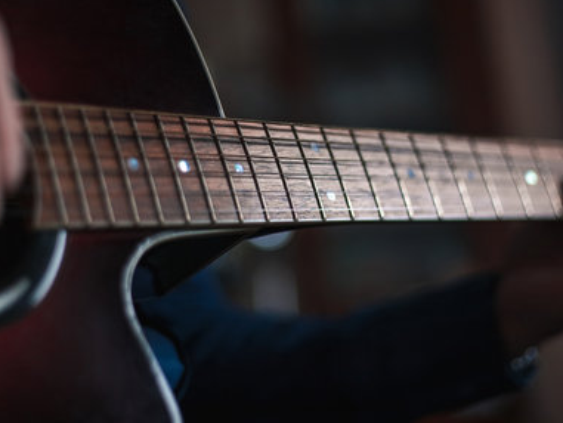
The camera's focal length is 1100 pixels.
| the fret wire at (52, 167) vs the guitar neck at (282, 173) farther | the guitar neck |
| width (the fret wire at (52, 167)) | 0.2 centimeters |
